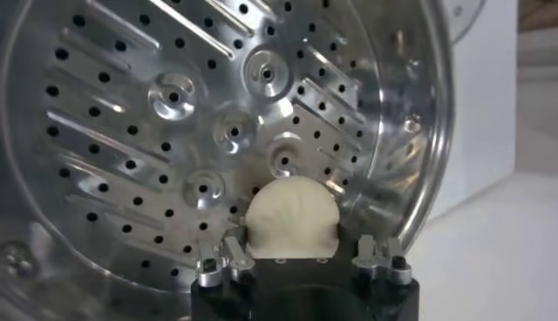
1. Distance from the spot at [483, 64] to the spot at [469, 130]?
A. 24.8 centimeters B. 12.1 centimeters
B. 12.1 centimeters
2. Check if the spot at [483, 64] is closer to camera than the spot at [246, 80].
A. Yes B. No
B. No
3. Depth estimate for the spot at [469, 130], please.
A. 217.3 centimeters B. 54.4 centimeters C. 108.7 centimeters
B. 54.4 centimeters
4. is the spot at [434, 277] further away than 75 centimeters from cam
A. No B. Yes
A. No
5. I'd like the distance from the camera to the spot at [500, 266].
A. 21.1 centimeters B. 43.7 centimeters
B. 43.7 centimeters
